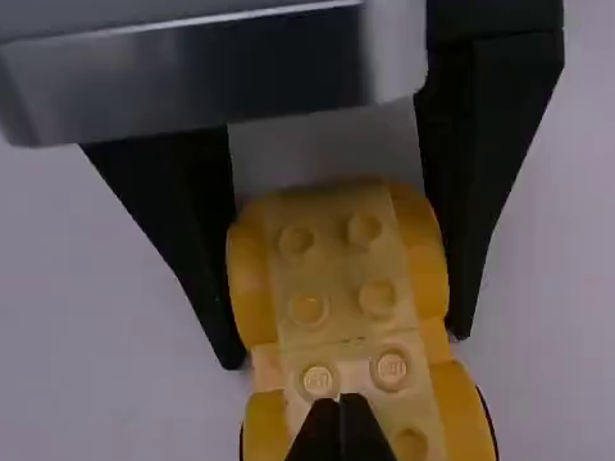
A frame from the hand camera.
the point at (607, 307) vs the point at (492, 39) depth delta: 51 mm.
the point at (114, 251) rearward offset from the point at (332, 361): 60 mm.
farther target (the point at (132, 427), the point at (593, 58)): The point at (593, 58).
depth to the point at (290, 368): 106 mm.
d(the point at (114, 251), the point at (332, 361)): 93 mm.
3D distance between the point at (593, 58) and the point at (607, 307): 93 mm.
